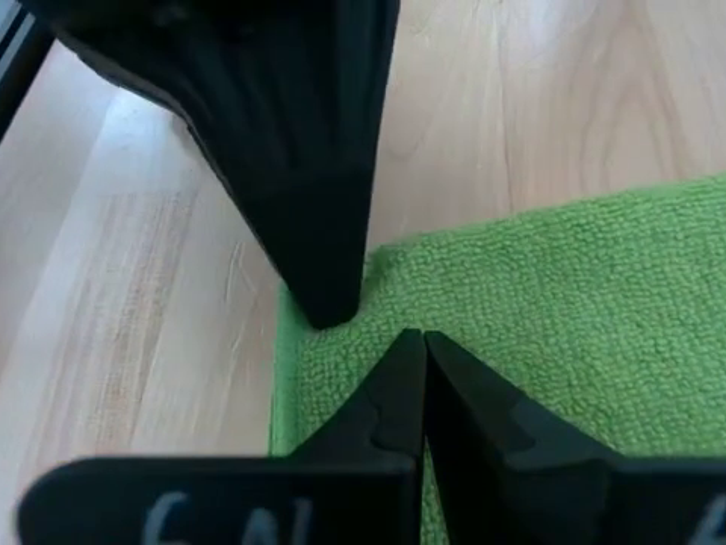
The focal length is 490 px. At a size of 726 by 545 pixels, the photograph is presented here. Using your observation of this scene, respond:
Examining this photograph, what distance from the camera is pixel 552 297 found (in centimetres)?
11.2

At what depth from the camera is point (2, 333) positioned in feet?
0.483

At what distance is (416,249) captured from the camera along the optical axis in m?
0.126

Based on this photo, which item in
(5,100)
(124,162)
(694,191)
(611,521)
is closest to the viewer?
(611,521)

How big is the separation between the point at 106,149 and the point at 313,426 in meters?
0.126

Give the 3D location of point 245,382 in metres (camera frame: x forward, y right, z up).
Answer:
(0.122, -0.029, -0.027)

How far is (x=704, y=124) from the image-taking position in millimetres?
123

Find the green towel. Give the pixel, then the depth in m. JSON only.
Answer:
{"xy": [628, 288], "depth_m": 0.109}

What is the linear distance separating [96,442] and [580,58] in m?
0.170

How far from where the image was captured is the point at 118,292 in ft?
0.472

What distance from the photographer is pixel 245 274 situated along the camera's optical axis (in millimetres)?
136

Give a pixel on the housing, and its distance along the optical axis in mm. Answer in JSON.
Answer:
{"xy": [227, 521], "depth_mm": 36}

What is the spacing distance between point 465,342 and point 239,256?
6.7 cm

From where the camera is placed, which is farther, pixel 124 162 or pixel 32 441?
pixel 124 162

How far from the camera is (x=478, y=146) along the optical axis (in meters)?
0.137

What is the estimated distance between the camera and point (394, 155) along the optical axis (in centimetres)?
14.3

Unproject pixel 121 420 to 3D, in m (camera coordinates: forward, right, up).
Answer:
(0.125, -0.060, -0.037)

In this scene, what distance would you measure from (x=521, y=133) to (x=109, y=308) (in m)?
0.126

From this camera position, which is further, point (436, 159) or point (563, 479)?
point (436, 159)
